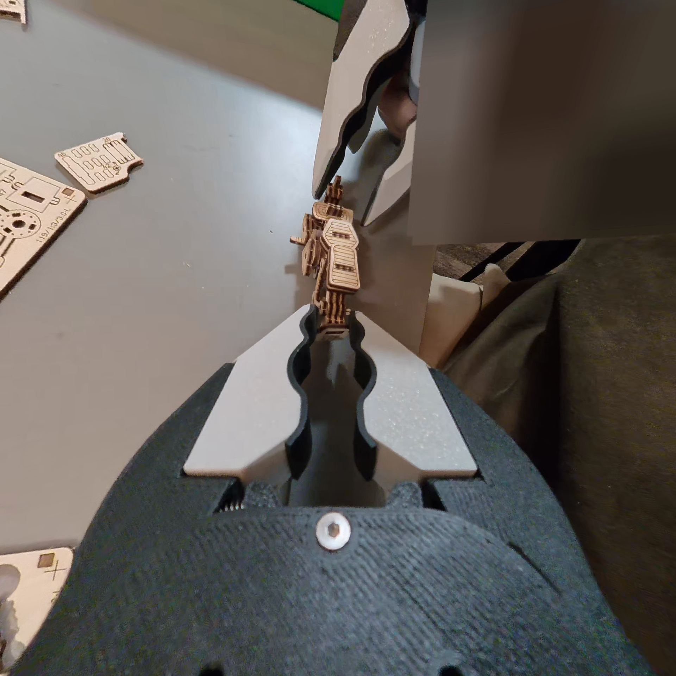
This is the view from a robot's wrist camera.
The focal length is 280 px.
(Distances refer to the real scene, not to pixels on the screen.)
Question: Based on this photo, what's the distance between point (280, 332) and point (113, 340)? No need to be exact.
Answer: 9 centimetres

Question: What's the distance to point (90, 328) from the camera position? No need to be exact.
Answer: 13 centimetres

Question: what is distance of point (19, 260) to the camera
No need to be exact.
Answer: 13 centimetres

